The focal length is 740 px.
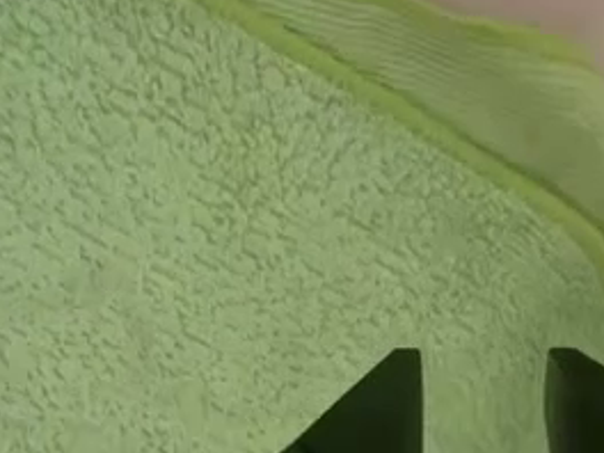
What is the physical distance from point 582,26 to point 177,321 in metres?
0.12

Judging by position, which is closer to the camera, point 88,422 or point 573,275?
point 573,275

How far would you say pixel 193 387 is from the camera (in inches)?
8.06

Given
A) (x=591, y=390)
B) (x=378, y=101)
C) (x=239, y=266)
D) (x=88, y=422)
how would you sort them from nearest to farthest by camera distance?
(x=591, y=390) < (x=378, y=101) < (x=239, y=266) < (x=88, y=422)

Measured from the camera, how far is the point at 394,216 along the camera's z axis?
178mm

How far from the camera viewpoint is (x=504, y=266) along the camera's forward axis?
176mm

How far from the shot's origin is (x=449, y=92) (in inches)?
6.57

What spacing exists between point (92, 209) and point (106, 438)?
0.07m

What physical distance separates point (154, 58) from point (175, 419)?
0.10 metres

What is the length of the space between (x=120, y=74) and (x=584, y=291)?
0.12m

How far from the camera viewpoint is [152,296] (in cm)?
19.9

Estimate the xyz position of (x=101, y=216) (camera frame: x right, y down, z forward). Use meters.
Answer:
(-0.048, -0.002, 0.196)

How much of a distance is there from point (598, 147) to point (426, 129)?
1.55 inches

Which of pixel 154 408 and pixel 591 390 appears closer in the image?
pixel 591 390

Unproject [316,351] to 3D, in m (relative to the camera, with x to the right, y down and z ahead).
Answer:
(0.004, 0.032, 0.194)

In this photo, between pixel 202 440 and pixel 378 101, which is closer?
pixel 378 101

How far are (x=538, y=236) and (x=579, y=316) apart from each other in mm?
23

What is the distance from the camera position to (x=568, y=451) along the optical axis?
91 millimetres

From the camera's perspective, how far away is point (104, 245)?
198mm

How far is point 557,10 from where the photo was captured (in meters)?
0.16

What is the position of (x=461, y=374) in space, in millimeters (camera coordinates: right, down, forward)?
(41, 38, 187)

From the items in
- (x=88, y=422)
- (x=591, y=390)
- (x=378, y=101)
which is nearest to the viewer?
(x=591, y=390)

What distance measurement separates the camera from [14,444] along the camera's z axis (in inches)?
8.80
